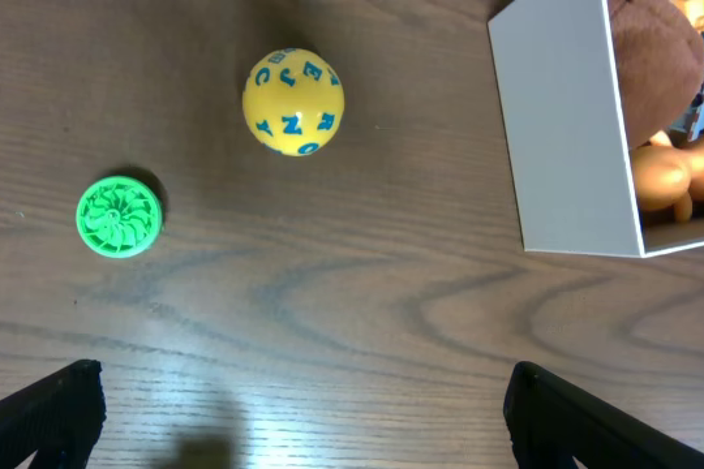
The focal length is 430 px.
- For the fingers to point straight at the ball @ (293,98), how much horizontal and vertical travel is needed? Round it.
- left 0.00 m, then up 0.04 m
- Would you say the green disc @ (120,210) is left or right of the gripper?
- left
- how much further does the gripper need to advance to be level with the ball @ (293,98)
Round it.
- 0.18 m
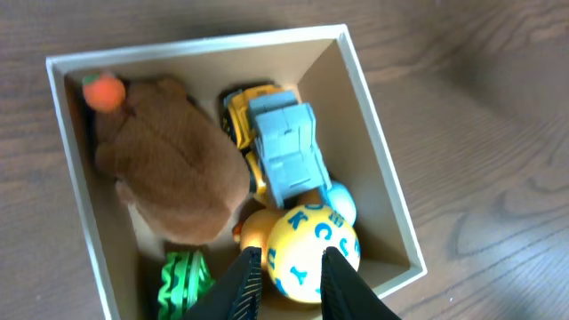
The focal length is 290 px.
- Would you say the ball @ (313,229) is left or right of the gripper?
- right
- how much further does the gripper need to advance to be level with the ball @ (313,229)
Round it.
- 0.07 m
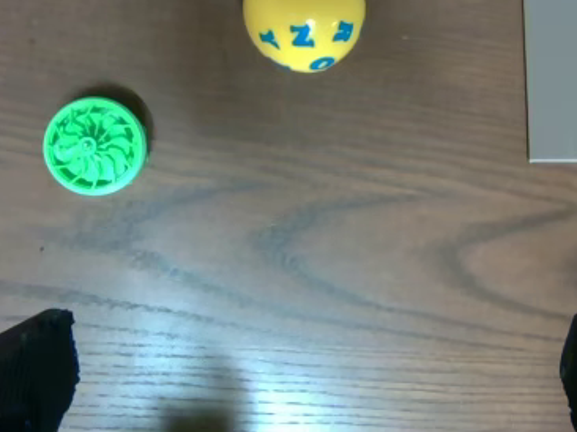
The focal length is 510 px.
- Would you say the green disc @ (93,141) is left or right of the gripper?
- left
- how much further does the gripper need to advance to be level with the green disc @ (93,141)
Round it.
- 0.17 m
